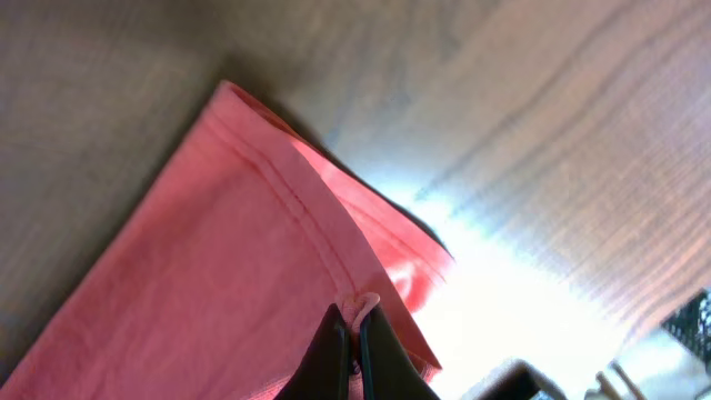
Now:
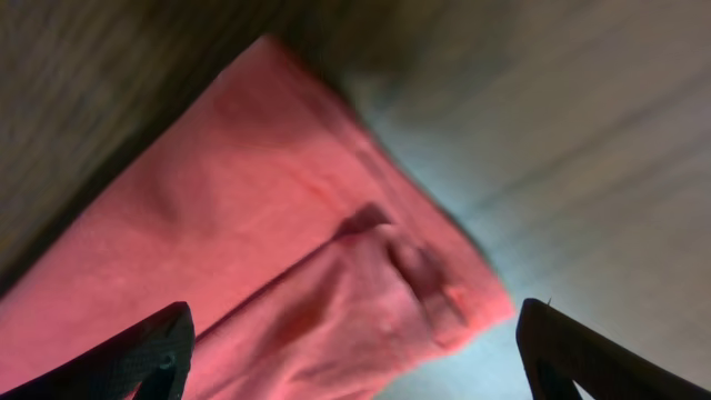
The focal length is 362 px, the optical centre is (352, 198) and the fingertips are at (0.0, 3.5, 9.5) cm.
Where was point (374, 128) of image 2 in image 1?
[332, 150]
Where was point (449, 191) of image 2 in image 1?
[395, 187]
